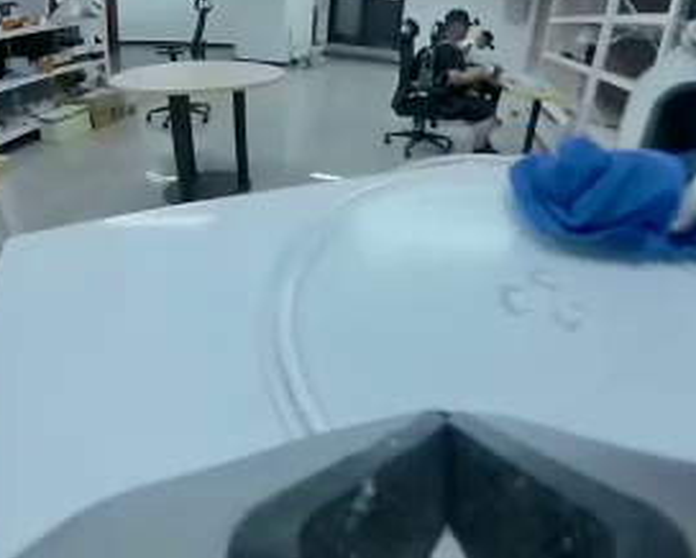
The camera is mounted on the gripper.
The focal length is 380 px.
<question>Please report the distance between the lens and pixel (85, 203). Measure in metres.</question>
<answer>2.244 metres.</answer>
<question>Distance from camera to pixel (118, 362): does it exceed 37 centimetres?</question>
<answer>No.</answer>
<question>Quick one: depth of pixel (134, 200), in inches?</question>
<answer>90.3 inches.</answer>
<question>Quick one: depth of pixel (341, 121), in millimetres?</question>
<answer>3549 millimetres.</answer>
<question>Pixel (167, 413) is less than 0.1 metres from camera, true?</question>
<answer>No.</answer>
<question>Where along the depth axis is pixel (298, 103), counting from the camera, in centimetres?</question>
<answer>392.9 centimetres.</answer>
